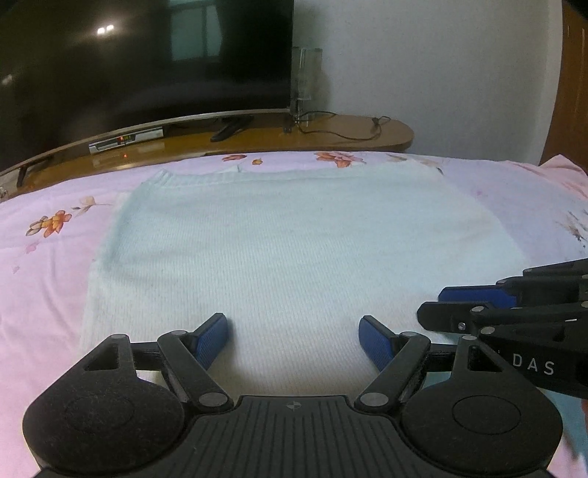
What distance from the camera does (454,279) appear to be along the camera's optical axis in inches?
7.65

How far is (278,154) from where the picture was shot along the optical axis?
1.252 ft

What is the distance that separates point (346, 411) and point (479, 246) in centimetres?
25.2

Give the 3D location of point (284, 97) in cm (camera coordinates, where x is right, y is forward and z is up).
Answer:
(-2.8, 72.1, 45.4)

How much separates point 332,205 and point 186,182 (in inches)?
6.67

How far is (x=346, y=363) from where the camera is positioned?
141 millimetres

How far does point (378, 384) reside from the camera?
68 millimetres

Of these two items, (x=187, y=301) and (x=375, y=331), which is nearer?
(x=375, y=331)

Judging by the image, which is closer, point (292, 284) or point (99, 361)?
point (99, 361)

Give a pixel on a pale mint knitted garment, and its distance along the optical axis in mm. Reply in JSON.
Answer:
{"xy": [287, 242], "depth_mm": 220}

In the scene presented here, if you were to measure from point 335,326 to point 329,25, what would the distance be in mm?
1070

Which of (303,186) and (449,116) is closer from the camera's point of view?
(303,186)

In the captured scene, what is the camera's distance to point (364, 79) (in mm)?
911

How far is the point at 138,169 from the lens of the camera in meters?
0.34

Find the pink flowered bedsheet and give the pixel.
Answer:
(48, 265)

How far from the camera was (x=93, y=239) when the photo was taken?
214mm

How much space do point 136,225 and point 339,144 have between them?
0.59 m

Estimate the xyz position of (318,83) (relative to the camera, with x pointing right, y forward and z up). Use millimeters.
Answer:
(93, 909, 644)

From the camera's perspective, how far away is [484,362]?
71 mm
